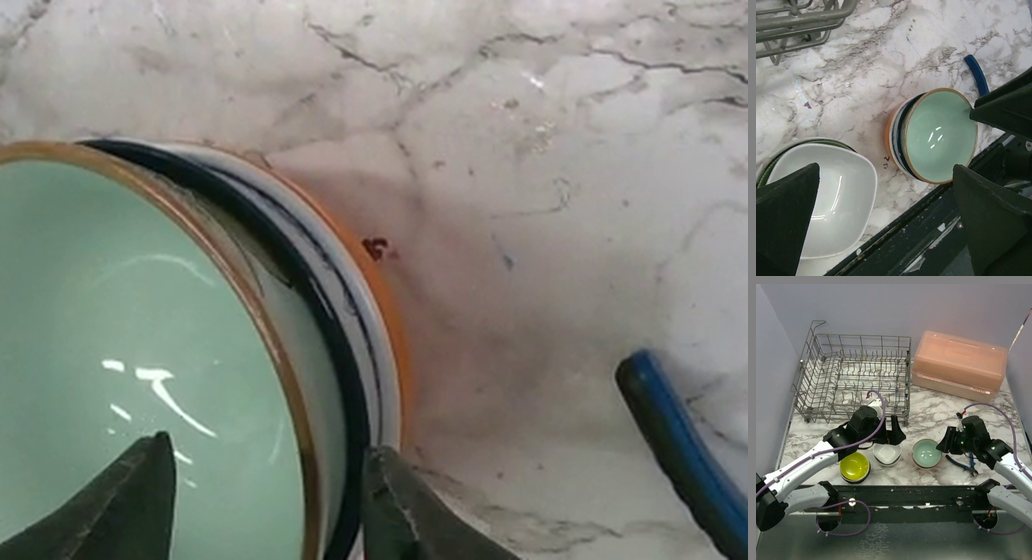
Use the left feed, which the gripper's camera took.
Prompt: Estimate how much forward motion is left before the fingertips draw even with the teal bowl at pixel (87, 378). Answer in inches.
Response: Estimated 2.4 inches.

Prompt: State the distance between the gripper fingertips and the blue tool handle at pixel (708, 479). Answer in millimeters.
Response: Around 112 millimeters to the blue tool handle at pixel (708, 479).

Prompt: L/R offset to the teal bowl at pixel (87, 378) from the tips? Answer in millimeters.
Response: 48 millimeters to the left or so.

